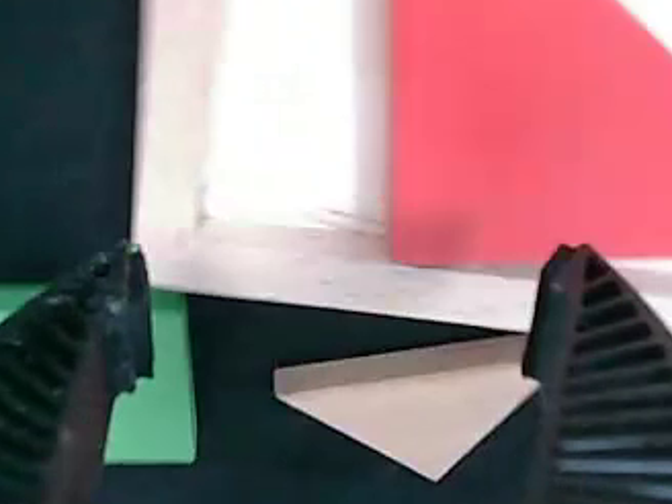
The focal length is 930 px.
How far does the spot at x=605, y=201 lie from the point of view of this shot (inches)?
6.3 in
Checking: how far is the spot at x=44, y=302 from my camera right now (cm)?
11.1 cm
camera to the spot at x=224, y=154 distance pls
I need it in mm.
145 mm
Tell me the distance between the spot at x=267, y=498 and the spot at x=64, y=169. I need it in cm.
8.3 cm
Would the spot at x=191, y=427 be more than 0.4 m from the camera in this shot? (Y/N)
N
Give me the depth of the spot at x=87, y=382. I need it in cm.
10.7 cm
